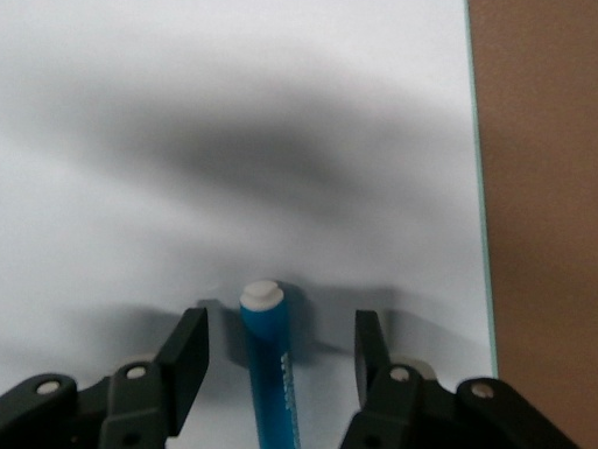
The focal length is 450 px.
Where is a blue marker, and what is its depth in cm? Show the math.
Position in the image: (271, 357)
Edges: (248, 367), (291, 363)
Apparent span = sqrt((291 - 248)^2 + (367 - 363)^2) = 43 px
Real span: about 1.5 cm
Depth = focal length * real span / apparent span = 450 * 1.5 / 43 = 15.7 cm
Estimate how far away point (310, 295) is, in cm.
16.6
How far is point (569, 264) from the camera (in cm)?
16.9
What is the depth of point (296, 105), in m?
0.153
